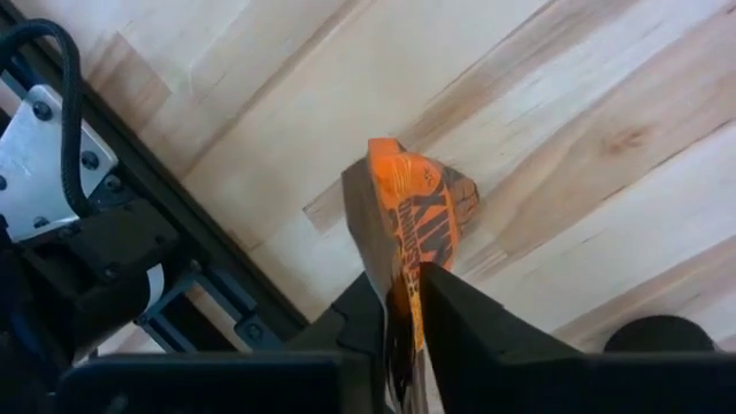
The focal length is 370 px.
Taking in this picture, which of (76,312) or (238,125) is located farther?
(238,125)

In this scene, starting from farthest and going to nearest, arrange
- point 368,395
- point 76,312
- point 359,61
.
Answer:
1. point 359,61
2. point 76,312
3. point 368,395

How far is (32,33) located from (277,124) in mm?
115

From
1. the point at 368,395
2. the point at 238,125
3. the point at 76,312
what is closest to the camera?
the point at 368,395

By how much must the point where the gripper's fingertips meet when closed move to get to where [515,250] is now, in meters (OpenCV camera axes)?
(0.060, 0.000, 0.072)

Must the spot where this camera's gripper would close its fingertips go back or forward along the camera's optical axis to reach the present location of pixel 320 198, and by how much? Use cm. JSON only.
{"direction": "forward", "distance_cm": 8.3}

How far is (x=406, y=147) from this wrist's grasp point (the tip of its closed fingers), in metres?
0.083

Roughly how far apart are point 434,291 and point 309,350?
0.126ft

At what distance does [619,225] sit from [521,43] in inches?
3.67

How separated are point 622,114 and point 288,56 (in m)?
0.149

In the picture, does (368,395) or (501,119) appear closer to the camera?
(368,395)

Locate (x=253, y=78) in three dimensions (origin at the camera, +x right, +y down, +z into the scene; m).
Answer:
(-0.057, -0.064, 0.179)

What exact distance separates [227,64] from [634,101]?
18.2cm

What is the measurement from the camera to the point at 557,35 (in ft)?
0.491

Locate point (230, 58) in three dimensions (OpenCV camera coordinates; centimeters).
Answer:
(-6.8, -7.4, 17.9)

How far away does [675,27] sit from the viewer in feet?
0.465

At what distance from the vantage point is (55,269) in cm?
13.7

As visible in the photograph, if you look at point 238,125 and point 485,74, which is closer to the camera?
point 485,74

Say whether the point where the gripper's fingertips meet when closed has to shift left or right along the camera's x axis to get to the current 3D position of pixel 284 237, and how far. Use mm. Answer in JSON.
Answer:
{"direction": "left", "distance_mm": 58}

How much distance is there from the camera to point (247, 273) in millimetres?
201

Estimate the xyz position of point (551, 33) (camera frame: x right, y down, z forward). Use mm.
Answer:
(73, -72, 150)

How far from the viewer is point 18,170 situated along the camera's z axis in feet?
0.605

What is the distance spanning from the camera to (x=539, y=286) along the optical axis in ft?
0.608

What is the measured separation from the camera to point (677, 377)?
35 mm

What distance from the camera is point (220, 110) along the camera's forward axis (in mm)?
188

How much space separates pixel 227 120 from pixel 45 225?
10.9cm

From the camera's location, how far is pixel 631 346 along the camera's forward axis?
0.175 m
